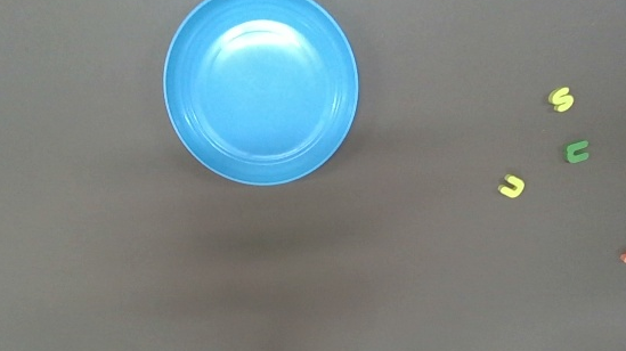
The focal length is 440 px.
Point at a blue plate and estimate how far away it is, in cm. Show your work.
Location: (260, 74)
Edges: (164, 84), (357, 84)
Apparent span = 357 - 164 = 193 px
Real span ≈ 19.5 cm
Distance from the camera = focal length · real span / apparent span = 440 · 19.5 / 193 = 44.5 cm
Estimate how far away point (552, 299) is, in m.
0.579
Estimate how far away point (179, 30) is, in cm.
41.8
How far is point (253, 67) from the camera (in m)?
0.458
